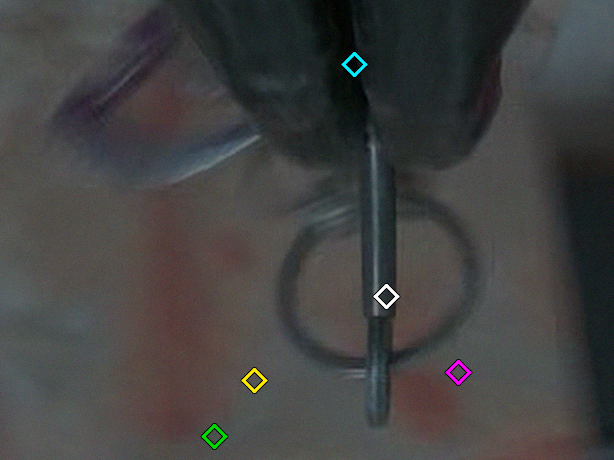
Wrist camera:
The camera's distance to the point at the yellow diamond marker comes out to 0.250 metres.
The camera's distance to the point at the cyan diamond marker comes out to 0.075 metres.
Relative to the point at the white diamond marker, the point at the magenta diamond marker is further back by 0.105 metres.
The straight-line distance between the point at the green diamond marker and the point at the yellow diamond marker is 0.019 metres.
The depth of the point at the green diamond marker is 0.245 metres.
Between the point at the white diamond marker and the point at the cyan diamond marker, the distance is 0.053 metres.
